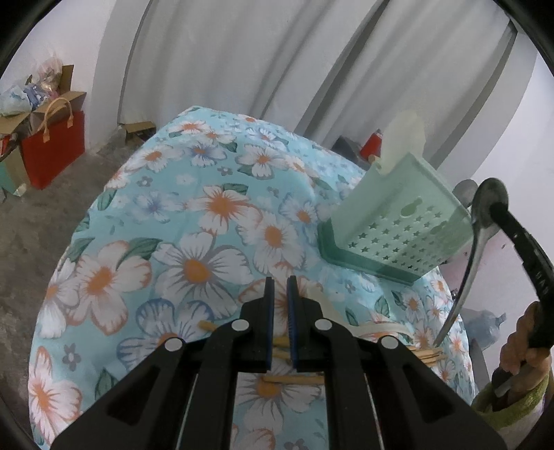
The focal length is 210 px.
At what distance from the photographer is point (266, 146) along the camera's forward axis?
0.977 feet

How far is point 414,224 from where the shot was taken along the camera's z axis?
0.606 feet

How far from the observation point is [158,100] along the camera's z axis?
864 millimetres

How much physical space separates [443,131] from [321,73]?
949 millimetres

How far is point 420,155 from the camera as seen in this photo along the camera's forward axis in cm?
13.6

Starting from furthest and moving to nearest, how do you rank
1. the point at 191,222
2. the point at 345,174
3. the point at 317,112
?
the point at 317,112 > the point at 345,174 > the point at 191,222

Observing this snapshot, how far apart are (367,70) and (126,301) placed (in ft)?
4.017

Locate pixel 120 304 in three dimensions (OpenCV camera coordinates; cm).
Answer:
(-9.6, 4.4, 9.9)

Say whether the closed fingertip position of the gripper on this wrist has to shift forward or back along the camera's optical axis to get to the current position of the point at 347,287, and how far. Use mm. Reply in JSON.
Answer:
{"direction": "forward", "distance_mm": 72}

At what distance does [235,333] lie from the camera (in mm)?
73

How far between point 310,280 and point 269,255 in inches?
1.68

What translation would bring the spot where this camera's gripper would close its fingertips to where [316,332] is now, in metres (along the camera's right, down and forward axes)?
(0.016, 0.004, -0.054)

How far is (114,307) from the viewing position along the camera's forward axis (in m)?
0.096

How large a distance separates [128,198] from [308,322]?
18.0 centimetres

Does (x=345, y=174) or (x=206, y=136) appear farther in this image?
(x=345, y=174)

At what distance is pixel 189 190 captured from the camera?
189 millimetres

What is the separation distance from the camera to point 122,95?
794 millimetres

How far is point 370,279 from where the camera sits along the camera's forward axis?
23.2 cm

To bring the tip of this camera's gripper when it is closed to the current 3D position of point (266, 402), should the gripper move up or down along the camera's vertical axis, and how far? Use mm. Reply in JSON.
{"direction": "down", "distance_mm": 72}

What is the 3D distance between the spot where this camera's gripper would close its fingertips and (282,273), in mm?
36

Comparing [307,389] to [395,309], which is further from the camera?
[395,309]

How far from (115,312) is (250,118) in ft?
1.281

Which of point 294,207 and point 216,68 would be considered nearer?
point 294,207

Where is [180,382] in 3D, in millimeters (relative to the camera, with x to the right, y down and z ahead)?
(-33, 51, 54)

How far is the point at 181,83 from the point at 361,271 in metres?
1.154

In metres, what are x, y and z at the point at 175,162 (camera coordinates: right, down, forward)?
(-0.115, -0.080, 0.212)

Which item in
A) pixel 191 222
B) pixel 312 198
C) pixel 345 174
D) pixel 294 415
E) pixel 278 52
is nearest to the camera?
pixel 294 415
